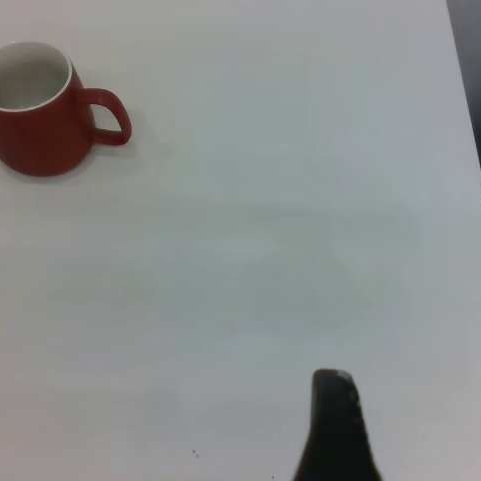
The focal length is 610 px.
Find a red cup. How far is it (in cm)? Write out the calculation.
Pixel: (29, 110)
Edge pixels: (17, 42), (76, 166)
Size in pixels = √((76 − 17)² + (166 − 42)²) = 137 px
True size ≈ 11.6 cm
Depth = focal length × true size ÷ size in pixels = 610 × 11.6 ÷ 137 = 51.6 cm
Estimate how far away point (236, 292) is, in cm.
50.6
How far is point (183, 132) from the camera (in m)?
0.58
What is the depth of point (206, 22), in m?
0.65
